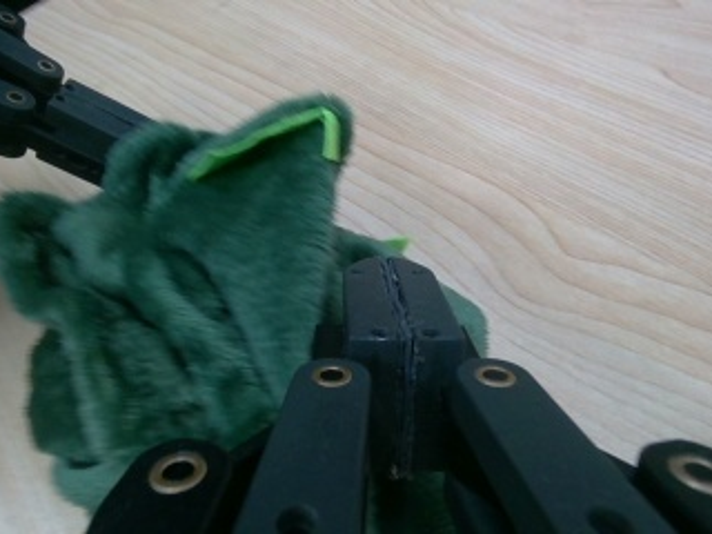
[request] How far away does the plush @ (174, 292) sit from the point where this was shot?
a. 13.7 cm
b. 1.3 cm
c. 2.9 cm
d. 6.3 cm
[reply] a
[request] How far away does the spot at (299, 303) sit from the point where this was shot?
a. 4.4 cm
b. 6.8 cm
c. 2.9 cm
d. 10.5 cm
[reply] d
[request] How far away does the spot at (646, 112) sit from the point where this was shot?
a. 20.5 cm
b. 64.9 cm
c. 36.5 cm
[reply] a
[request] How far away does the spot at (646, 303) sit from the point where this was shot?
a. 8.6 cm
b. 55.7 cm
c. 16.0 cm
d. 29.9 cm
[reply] c
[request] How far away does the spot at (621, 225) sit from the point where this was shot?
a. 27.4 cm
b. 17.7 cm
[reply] b
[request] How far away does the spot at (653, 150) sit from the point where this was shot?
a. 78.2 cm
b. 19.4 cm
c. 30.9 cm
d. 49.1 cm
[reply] b
